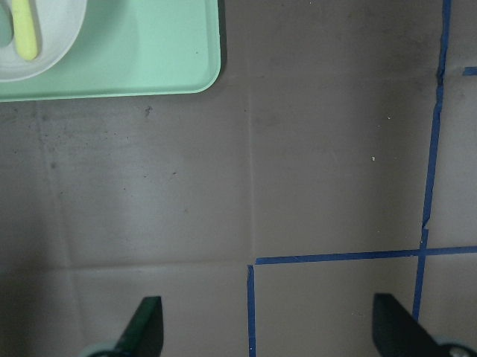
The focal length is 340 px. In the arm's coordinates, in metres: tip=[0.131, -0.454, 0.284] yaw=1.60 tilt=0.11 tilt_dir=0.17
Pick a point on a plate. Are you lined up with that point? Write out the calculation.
Plate: pixel (58, 18)
Going straight down, the gripper lands at: (246, 180)
Gap right in the image ≈ -0.206 m
Gap up in the image ≈ 0.192 m
Image right, in the arm's axes = (cos(yaw), sin(yaw)) = (cos(1.60), sin(1.60)) = (-0.029, 1.000)
Image up, in the arm's axes = (-sin(yaw), cos(yaw)) = (-1.000, -0.029)
Move = gap right * image right + gap up * image up = -0.206 * (-0.029, 1.000) + 0.192 * (-1.000, -0.029) = (-0.186, -0.212) m
Goal = tip + move = (0.131, -0.454) + (-0.186, -0.212) = (-0.055, -0.666) m
Distance to move = sqrt((-0.186)^2 + (-0.212)^2) = 0.282 m
Lined up (within 0.02 m)? 0.282 >= 0.02, so no
